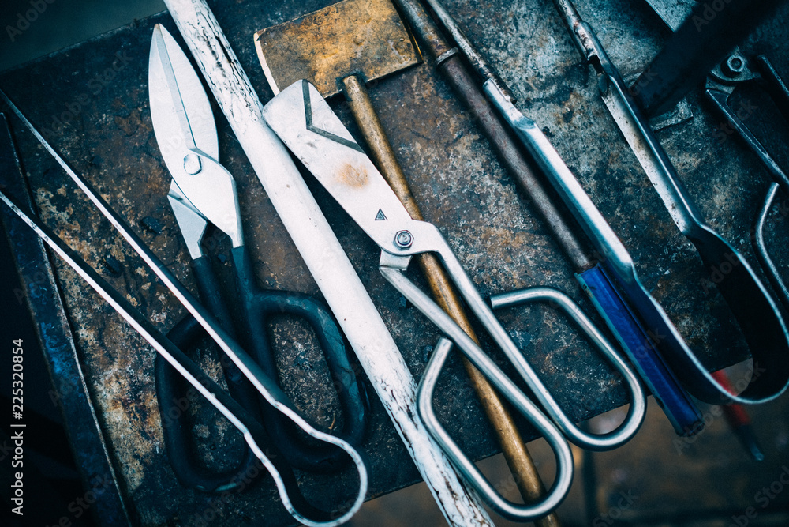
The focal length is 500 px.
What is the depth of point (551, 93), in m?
0.311
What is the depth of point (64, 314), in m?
0.312
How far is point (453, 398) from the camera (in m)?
0.295
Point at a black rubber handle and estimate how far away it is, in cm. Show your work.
Pixel: (266, 358)
Opposite edges: (242, 246), (342, 462)
Apparent size = √((342 - 242)² + (462 - 246)²) = 238 px
Actual size ≈ 13.4 cm
Distance = focal length · actual size / apparent size = 500 · 13.4 / 238 = 28.2 cm
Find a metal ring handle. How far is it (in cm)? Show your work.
Pixel: (472, 468)
Opposite edges: (423, 375), (557, 505)
Apparent size = √((557 - 423)² + (505 - 375)²) = 187 px
Actual size ≈ 9.0 cm
Distance = focal length · actual size / apparent size = 500 · 9.0 / 187 = 24.1 cm
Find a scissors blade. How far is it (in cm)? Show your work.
Pixel: (189, 143)
Opposite edges: (156, 24), (233, 246)
Apparent size = √((233 - 156)² + (246 - 24)²) = 235 px
Actual size ≈ 14.0 cm
Distance = focal length · actual size / apparent size = 500 · 14.0 / 235 = 29.8 cm
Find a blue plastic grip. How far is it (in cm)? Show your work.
Pixel: (641, 351)
Opposite edges: (588, 270), (695, 433)
Apparent size = √((695 - 588)² + (433 - 270)²) = 195 px
Actual size ≈ 10.2 cm
Distance = focal length · actual size / apparent size = 500 · 10.2 / 195 = 26.2 cm
